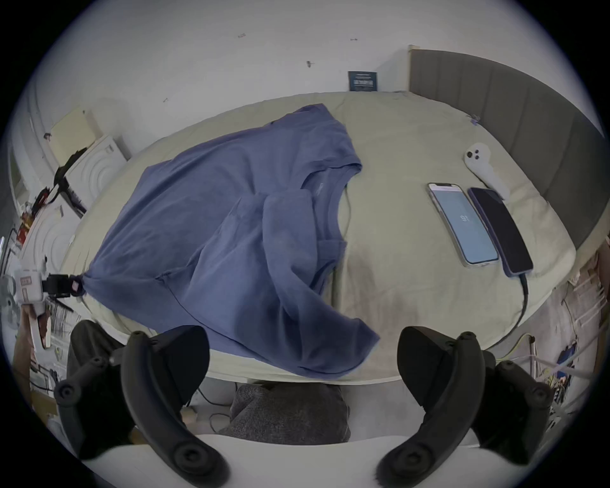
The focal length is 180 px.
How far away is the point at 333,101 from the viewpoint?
548 mm

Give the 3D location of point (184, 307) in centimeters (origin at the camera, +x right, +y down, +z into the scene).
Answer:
(-15.6, 8.1, 19.0)

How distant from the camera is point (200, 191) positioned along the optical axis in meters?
0.284

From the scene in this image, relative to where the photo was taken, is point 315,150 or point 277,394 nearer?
point 277,394

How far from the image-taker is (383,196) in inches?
9.11

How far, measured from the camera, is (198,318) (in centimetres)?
17.9

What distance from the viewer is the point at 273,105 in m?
0.667

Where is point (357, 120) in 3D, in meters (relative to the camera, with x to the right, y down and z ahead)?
(0.139, -0.329, 0.393)

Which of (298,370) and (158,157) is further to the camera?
(158,157)

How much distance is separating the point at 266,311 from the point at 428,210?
237mm

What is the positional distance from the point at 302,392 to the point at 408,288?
148 mm

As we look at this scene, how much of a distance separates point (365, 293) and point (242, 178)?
0.836 feet

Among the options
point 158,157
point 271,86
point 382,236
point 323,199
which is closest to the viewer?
point 382,236

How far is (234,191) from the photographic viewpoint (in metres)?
0.268

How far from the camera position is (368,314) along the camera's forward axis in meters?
0.154

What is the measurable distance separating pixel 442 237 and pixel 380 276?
0.102 meters

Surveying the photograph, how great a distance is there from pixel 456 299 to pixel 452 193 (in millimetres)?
174

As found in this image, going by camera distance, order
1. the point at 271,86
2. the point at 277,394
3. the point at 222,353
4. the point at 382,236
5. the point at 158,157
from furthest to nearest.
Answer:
the point at 271,86 > the point at 158,157 > the point at 382,236 > the point at 222,353 > the point at 277,394

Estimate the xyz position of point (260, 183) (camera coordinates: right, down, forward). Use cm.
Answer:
(-7.0, -9.7, 27.0)

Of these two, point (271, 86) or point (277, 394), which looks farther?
point (271, 86)

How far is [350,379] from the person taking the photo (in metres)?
0.137

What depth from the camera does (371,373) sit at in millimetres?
134

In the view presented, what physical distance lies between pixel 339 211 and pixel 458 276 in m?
0.167
